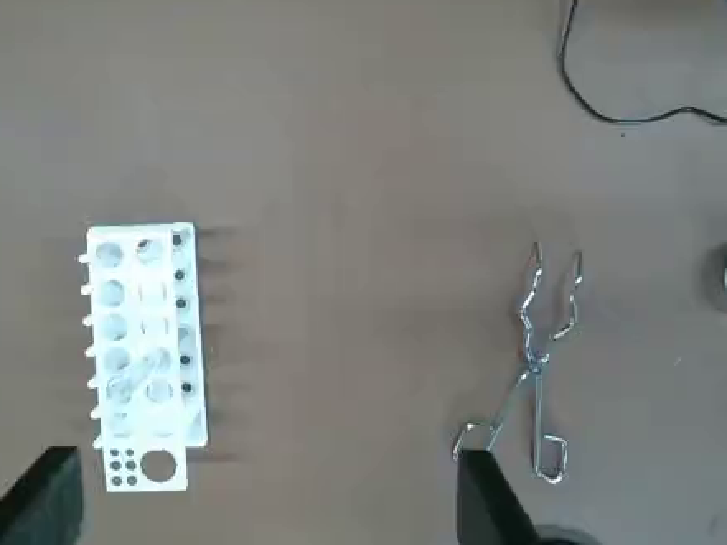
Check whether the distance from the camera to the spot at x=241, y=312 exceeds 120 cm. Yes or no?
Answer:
no
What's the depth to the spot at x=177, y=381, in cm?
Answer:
Somewhere near 53 cm.
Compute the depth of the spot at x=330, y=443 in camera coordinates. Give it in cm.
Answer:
I'd estimate 64 cm.
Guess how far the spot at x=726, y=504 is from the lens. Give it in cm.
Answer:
It's about 67 cm away.
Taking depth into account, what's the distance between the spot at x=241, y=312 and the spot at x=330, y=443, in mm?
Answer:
It's about 158 mm.
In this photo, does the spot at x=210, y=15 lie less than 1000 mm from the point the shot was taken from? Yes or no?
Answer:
yes
